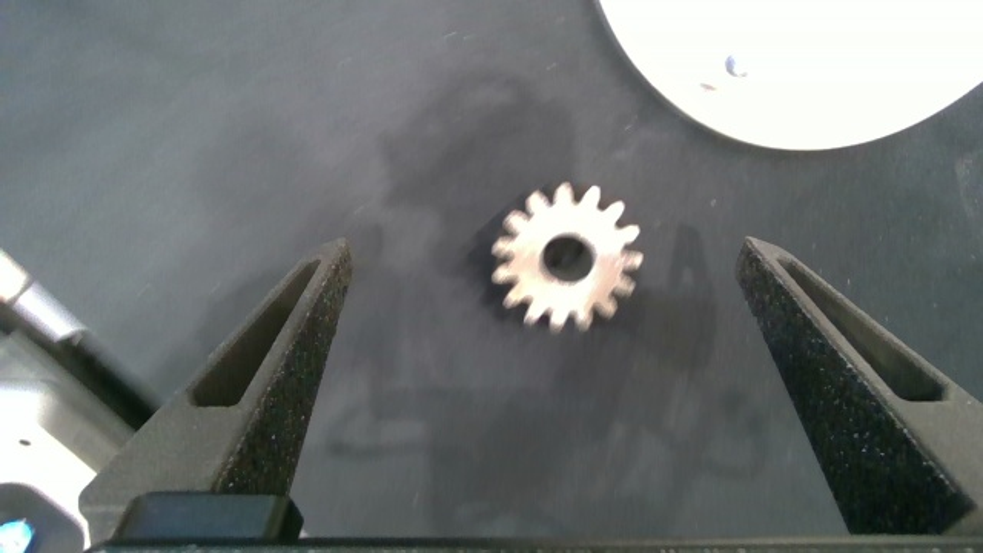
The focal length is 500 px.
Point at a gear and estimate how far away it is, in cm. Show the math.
Position in the image: (572, 221)
Endpoints: (503, 236), (626, 275)
Apparent span = √((626 − 503)² + (275 − 236)²) = 129 px
Actual span ≈ 3.6 cm
Depth = focal length × actual span / apparent span = 500 × 3.6 / 129 = 14.0 cm
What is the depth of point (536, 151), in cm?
15.6
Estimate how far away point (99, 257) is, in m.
0.17
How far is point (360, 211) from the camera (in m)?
0.16
